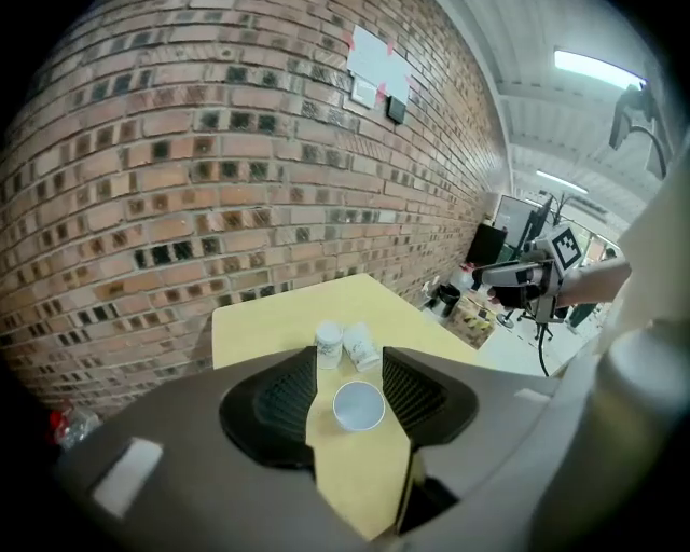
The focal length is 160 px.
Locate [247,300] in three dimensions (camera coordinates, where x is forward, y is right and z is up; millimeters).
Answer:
(467, -318, -99)

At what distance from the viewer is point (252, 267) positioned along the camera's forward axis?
437 mm

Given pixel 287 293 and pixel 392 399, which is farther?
pixel 287 293

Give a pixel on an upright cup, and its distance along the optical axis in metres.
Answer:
(330, 344), 0.295 metres

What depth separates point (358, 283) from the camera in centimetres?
66.0

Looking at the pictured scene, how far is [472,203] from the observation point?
4.468 feet

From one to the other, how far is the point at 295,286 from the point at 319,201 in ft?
0.984

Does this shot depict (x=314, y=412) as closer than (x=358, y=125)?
Yes

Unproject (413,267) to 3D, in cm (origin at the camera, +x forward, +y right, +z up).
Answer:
(108.0, 45.8, 0.9)

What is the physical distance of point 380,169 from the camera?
54.7 cm

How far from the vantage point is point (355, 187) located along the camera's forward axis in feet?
1.716

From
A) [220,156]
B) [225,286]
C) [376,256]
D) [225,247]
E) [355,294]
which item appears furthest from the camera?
[376,256]

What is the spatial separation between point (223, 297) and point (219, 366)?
21.3cm

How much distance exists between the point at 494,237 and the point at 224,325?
2.760 metres

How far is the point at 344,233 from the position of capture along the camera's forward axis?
588mm

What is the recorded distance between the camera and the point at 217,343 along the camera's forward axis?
1.033ft

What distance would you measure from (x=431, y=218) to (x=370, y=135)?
0.680m

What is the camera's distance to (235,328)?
0.368 m

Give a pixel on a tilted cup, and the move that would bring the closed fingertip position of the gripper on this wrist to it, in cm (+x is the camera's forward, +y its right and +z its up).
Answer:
(358, 348), offset (20.8, 1.5, -11.2)
